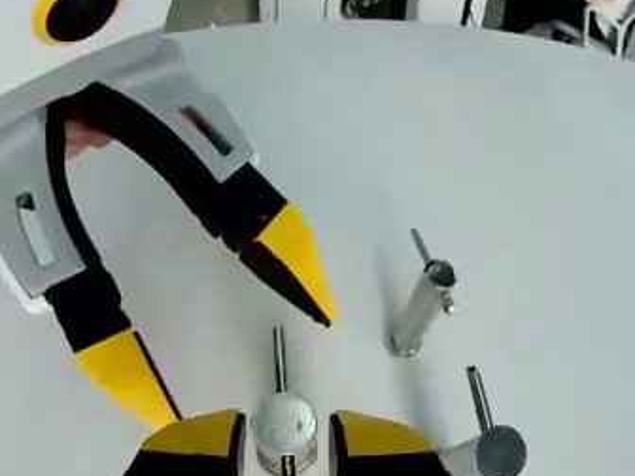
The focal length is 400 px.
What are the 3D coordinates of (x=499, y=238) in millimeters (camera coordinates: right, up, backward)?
(117, -1, -238)

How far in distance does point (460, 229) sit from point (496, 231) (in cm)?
2.6

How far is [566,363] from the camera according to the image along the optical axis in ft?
0.61

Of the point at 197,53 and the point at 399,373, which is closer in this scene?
the point at 399,373

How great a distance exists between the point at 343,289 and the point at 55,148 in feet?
0.50

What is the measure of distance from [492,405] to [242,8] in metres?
2.92

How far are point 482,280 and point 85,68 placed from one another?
0.718ft

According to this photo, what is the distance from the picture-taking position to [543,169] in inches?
11.29

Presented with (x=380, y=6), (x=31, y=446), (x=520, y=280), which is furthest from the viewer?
(x=380, y=6)

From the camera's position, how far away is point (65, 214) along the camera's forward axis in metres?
0.11

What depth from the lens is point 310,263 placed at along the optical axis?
5.91 inches

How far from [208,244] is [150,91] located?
4.30 inches

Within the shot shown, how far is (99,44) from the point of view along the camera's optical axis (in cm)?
10.0

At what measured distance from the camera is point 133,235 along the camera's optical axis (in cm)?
22.6

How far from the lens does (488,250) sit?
0.763 feet

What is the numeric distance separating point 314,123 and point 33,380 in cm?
26.0

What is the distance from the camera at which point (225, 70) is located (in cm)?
35.3

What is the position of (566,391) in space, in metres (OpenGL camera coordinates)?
(0.137, -0.082, -0.176)

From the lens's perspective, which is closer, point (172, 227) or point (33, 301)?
point (33, 301)

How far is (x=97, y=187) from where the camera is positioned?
25.0 centimetres

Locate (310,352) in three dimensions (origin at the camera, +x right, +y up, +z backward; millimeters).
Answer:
(-2, -55, -188)

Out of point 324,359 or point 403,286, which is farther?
point 403,286

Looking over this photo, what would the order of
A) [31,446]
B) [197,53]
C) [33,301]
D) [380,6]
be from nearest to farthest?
1. [33,301]
2. [31,446]
3. [197,53]
4. [380,6]
